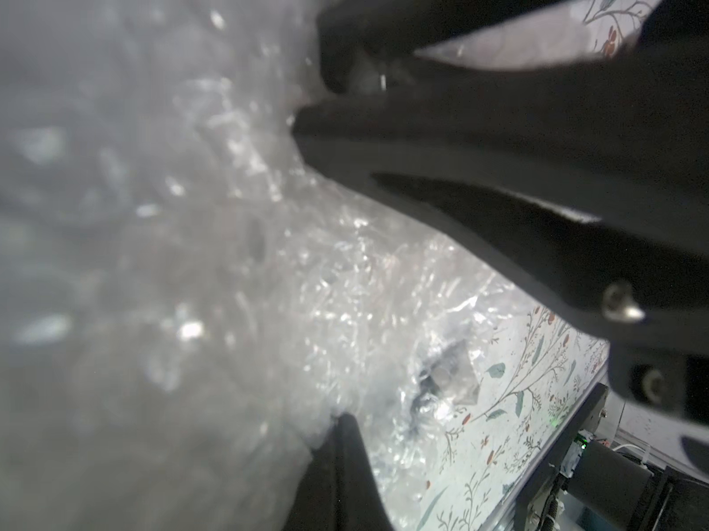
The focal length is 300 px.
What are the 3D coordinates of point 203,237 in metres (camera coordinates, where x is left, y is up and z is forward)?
(0.032, 0.006, 0.062)

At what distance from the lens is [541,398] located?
0.866 feet

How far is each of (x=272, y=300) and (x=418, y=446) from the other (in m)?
0.104

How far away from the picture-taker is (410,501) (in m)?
0.148

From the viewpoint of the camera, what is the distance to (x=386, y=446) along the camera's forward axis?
0.387 ft

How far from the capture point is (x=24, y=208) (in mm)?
46

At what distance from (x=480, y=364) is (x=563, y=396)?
214mm

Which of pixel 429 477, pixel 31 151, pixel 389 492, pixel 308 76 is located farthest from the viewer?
pixel 429 477

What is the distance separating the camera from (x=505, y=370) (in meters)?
0.205

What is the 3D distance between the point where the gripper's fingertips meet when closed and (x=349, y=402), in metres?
0.008

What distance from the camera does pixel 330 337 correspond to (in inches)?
3.45

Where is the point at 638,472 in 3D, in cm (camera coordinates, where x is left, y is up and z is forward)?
(-29.9, -20.4, 32.2)

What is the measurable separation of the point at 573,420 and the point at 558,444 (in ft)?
0.133

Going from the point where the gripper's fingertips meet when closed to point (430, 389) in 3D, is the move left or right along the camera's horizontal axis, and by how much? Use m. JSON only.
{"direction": "right", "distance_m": 0.035}

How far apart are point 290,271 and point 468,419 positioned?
0.158 m

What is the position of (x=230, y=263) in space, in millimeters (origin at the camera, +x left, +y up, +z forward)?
(28, 0, 66)

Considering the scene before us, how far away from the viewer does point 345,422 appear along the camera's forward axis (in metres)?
0.087

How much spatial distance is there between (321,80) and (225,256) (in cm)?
4.3

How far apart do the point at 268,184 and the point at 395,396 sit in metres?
0.087

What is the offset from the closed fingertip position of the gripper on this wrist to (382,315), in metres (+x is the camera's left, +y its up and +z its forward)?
(-0.011, 0.034, 0.004)

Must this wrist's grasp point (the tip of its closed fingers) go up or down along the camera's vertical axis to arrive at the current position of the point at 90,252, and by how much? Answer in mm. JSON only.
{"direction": "up", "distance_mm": 52}

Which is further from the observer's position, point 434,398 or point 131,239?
point 434,398

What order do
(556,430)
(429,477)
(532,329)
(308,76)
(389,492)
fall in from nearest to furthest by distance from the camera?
1. (308,76)
2. (389,492)
3. (429,477)
4. (532,329)
5. (556,430)

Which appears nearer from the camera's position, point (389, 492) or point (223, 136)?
point (223, 136)

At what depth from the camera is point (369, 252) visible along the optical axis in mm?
90

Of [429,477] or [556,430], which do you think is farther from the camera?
[556,430]

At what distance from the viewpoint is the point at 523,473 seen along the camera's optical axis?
291 mm
